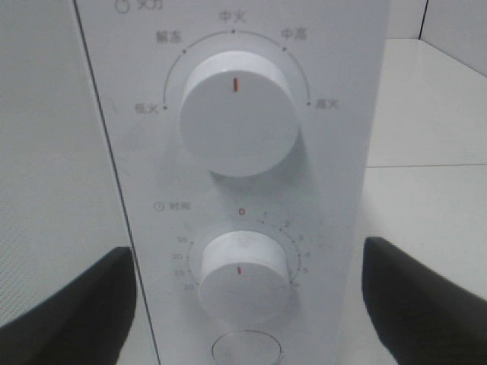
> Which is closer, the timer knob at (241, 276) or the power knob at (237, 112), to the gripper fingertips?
The timer knob
